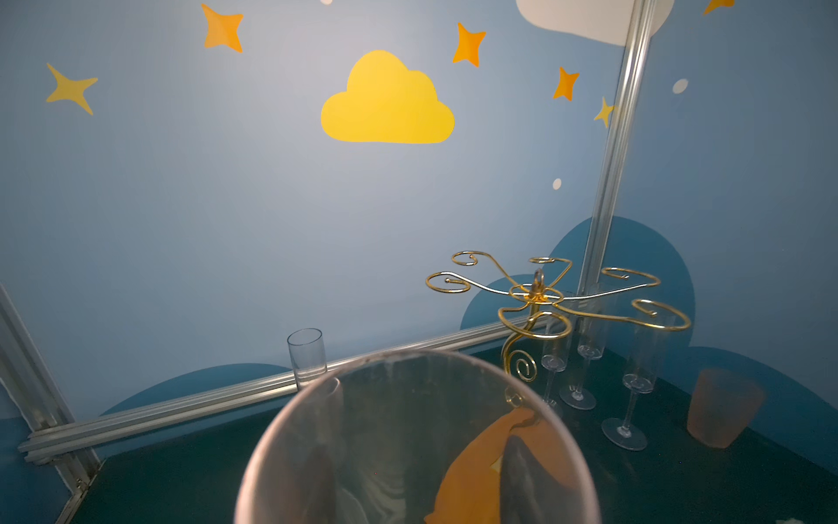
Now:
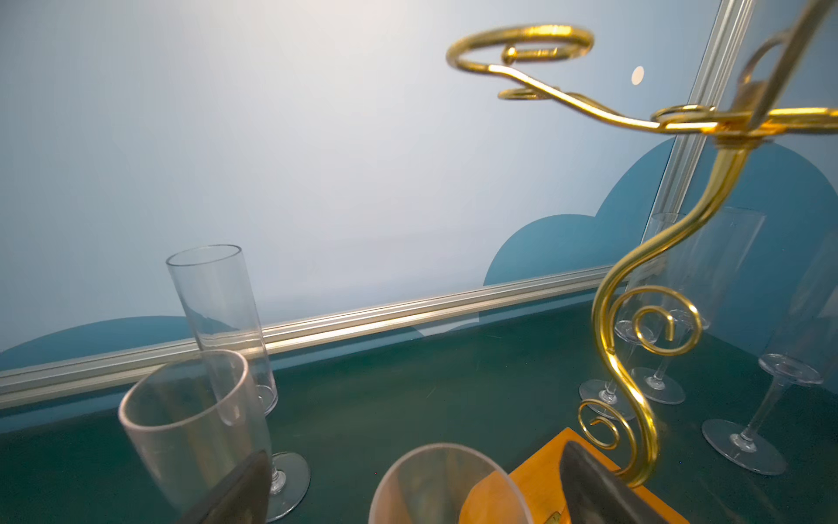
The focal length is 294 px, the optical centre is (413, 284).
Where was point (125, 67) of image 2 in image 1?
[238, 219]
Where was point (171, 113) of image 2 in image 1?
[259, 240]
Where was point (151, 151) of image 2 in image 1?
[245, 262]
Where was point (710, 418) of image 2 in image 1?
[607, 417]
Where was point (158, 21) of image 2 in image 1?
[259, 194]
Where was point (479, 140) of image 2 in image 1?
[450, 234]
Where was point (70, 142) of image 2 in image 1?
[201, 262]
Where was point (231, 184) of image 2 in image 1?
[290, 276]
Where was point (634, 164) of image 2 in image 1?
[562, 238]
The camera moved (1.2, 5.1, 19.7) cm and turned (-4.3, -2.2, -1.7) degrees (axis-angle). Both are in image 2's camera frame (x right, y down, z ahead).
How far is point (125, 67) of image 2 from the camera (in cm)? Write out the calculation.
Match in image 1: (238, 219)
Lens distortion: small, but non-square pixels can throw off triangulation
Depth by eye ≈ 28.0 cm
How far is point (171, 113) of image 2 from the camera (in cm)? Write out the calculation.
Match in image 1: (259, 240)
Lens distortion: small, but non-square pixels can throw off triangulation
Depth by eye ≈ 30.6 cm
